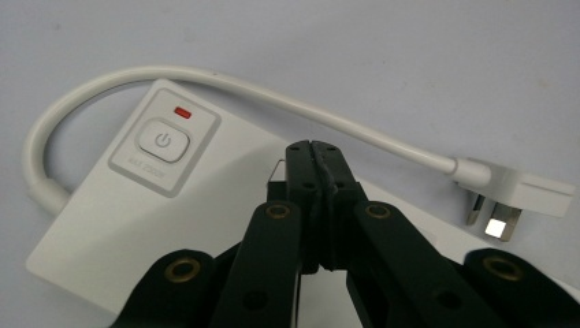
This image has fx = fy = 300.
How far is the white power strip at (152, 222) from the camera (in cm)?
10.8
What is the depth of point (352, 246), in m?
0.08
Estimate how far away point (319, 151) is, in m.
0.10
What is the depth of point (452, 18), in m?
0.19
